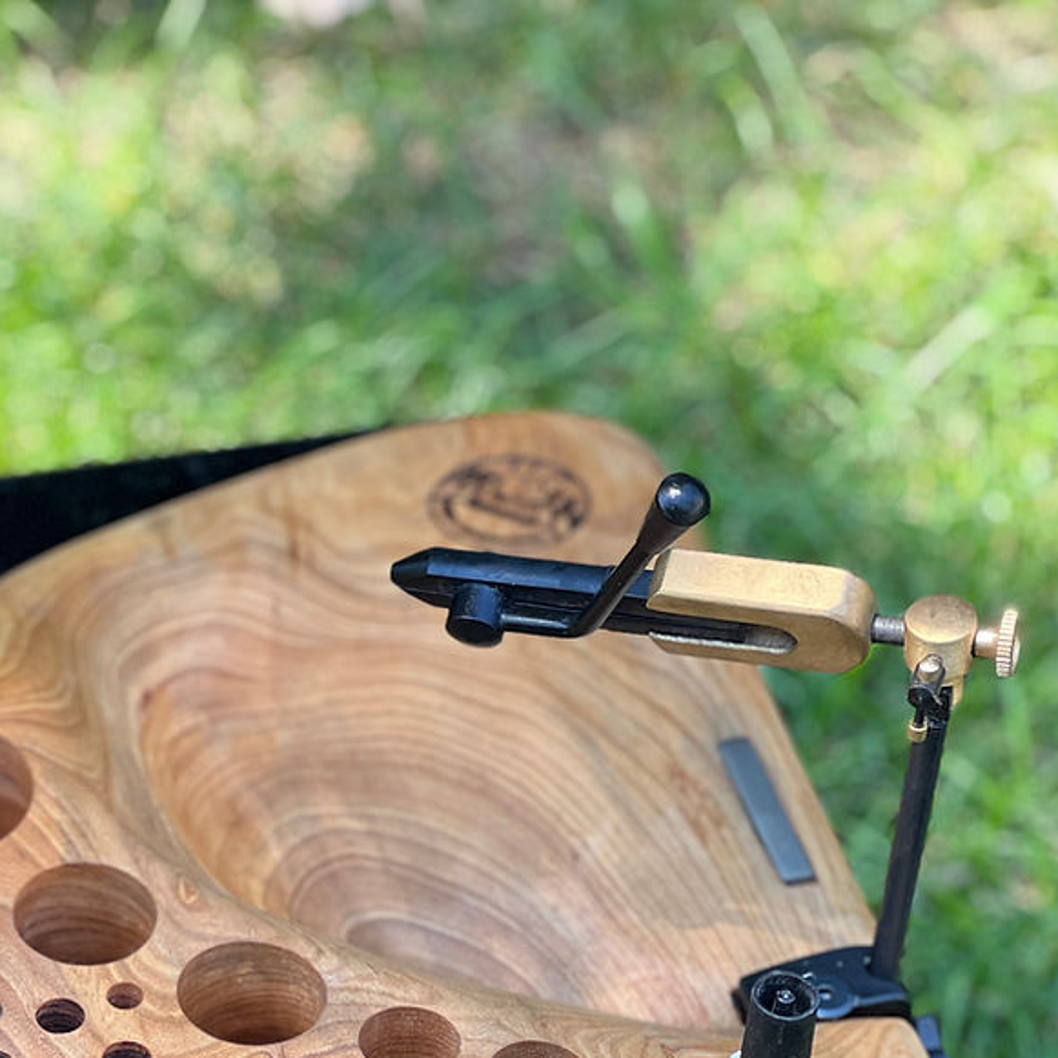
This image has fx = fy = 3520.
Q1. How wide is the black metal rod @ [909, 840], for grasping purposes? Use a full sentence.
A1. The real width of the black metal rod @ [909, 840] is roughly 1.0 cm.

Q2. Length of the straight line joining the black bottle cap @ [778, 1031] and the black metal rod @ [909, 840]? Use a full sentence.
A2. As the crow flies, the black bottle cap @ [778, 1031] to the black metal rod @ [909, 840] is 11.3 cm.

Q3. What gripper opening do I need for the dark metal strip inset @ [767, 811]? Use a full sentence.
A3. The width of the dark metal strip inset @ [767, 811] is 1.4 cm.

